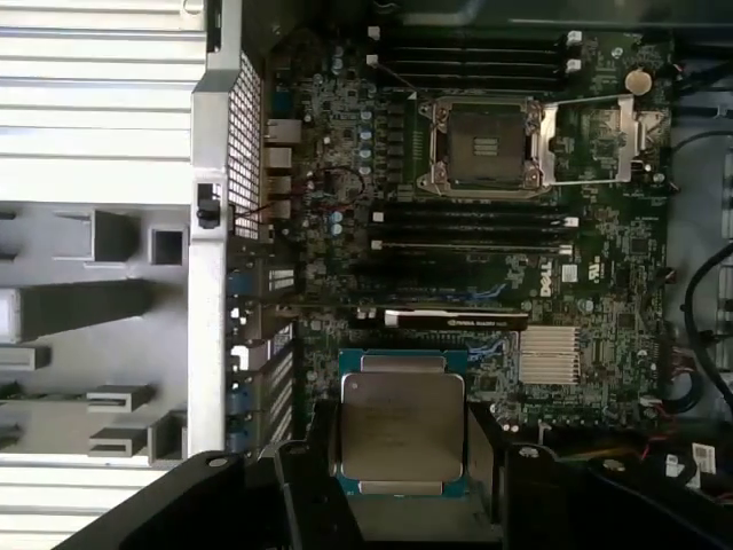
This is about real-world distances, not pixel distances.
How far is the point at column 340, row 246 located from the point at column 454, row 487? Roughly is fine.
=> 22 centimeters
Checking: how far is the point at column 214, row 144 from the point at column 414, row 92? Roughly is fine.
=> 20 centimeters
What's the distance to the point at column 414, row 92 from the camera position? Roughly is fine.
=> 34 centimeters
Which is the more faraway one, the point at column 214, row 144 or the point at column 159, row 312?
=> the point at column 159, row 312
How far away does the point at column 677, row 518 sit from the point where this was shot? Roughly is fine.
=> 9 centimeters
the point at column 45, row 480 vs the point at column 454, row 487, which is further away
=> the point at column 45, row 480
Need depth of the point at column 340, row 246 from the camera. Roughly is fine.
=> 35 centimeters
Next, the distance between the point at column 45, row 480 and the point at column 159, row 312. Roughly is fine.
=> 18 centimeters
